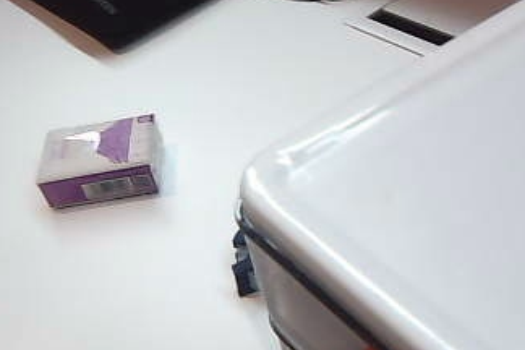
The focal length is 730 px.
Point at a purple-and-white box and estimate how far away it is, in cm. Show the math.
Location: (101, 166)
Edges: (38, 172), (161, 152)
Size in pixels = sqrt((161 - 38)^2 + (172 - 152)^2) = 125 px
Real size ≈ 8.0 cm
Distance = focal length * real size / size in pixels = 730 * 8.0 / 125 = 46.7 cm
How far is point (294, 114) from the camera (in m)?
0.50
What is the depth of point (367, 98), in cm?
22.7
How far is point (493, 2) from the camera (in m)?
0.54
